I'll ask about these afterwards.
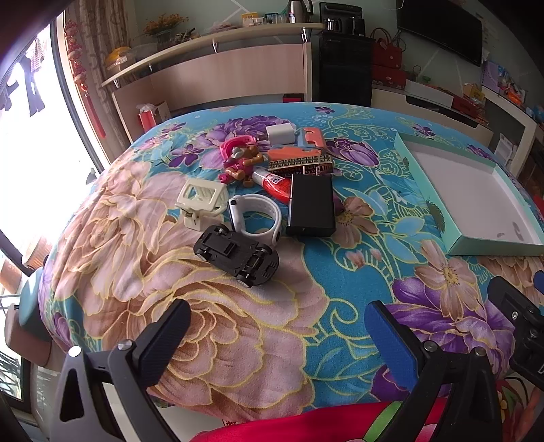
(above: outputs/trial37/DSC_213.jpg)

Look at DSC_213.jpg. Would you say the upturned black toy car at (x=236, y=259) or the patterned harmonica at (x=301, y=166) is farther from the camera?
Probably the patterned harmonica.

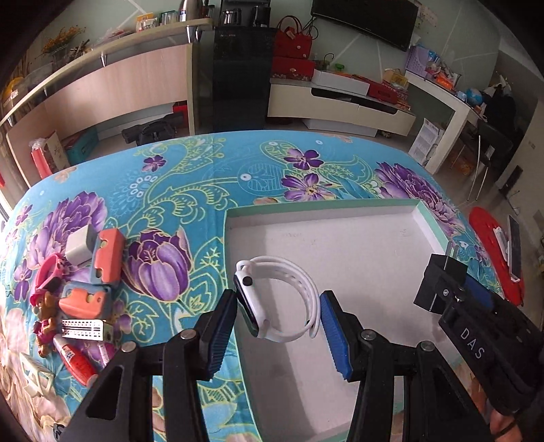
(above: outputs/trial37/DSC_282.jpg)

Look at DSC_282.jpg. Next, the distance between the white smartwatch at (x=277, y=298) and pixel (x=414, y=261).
Just about 19.1 cm.

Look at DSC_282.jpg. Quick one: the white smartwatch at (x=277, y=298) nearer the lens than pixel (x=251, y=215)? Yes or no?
yes

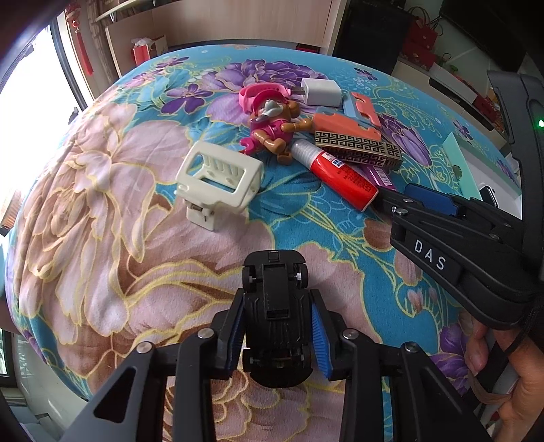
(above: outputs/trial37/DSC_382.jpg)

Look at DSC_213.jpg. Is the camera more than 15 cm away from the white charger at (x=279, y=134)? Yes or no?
yes

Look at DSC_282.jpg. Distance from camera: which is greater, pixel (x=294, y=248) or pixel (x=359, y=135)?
The farther one is pixel (x=359, y=135).

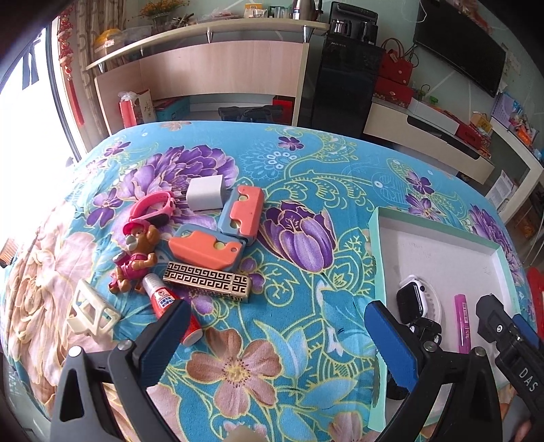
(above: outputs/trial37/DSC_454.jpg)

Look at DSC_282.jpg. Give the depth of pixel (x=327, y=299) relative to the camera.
10.6 cm from the camera.

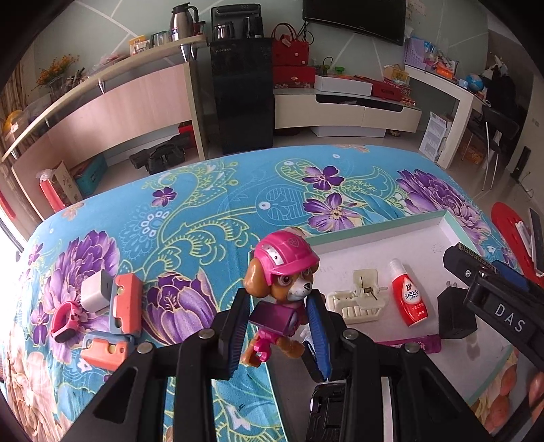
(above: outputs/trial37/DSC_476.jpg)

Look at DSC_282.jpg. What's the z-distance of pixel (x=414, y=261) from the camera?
Looks like 23.6 cm.

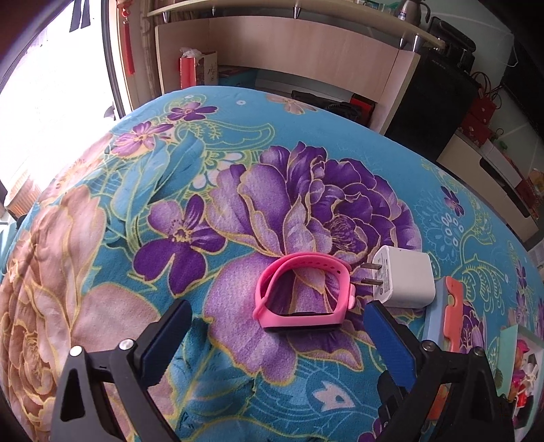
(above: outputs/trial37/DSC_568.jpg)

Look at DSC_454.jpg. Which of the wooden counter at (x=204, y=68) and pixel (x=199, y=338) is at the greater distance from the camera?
The wooden counter at (x=204, y=68) is further.

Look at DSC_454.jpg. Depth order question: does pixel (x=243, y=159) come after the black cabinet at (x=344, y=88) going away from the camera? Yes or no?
no

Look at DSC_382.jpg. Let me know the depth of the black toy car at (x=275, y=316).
Its depth is about 10.0 cm.

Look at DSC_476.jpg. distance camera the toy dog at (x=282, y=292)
Looks like 10.6 cm.

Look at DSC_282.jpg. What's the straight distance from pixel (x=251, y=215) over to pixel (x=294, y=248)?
I'd say 5.8 cm.

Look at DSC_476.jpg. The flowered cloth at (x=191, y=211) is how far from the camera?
About 26.7 cm.

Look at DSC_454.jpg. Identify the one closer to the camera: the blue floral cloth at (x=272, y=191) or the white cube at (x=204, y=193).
Should be the white cube.

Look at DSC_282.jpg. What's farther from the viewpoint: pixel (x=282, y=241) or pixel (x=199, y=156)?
Pixel (x=199, y=156) sits farther back.

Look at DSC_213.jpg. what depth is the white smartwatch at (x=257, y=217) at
21.5 cm from the camera.

